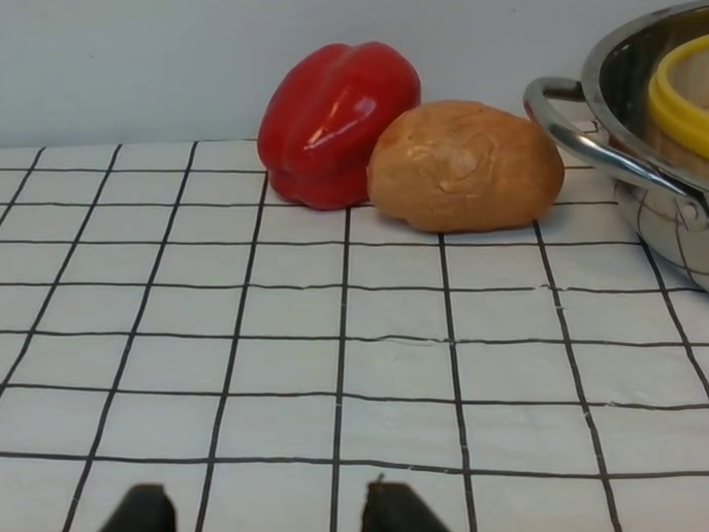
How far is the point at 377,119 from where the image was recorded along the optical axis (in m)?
0.449

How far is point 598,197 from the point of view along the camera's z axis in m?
0.475

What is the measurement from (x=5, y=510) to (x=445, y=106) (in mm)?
257

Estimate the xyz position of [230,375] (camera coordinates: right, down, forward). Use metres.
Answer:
(-0.049, 0.043, 0.363)

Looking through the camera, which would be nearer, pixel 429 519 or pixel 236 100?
pixel 429 519

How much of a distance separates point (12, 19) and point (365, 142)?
8.22 inches

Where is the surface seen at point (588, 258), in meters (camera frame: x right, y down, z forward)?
(0.103, -0.003, 0.430)

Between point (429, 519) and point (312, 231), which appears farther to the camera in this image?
point (312, 231)

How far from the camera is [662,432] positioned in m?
0.340

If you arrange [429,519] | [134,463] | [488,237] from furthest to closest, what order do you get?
[488,237] > [134,463] > [429,519]

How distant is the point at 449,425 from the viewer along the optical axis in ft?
1.119

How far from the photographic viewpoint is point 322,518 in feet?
0.996

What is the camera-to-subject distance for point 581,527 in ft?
0.996

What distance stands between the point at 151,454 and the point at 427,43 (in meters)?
0.292

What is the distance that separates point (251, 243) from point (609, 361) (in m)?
0.170

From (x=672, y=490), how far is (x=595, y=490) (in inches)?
0.96

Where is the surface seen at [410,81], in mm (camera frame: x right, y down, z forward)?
(26, -90, 466)

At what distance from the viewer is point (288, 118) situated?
0.455m

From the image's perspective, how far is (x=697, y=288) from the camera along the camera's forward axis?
411 mm

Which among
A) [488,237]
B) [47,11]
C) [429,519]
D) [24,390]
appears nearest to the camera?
[429,519]

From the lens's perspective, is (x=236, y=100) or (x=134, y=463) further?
(x=236, y=100)

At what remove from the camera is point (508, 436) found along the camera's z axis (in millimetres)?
337

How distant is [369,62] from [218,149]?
0.367ft
